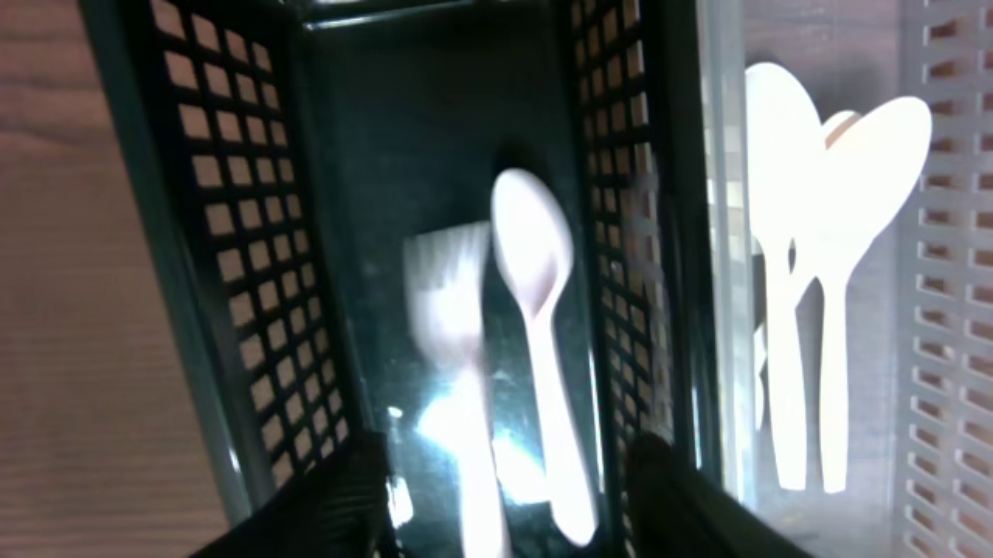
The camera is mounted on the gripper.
### For the white plastic spoon at <874, 161> to be kept by the crop, which half of the frame should be trimmed off, right or left?
Options: left | right
left

### In the camera's view, should the gripper head right or left to get from the fork at <446, 253> to the white plastic spoon at <874, 161>?
Options: left | right
right

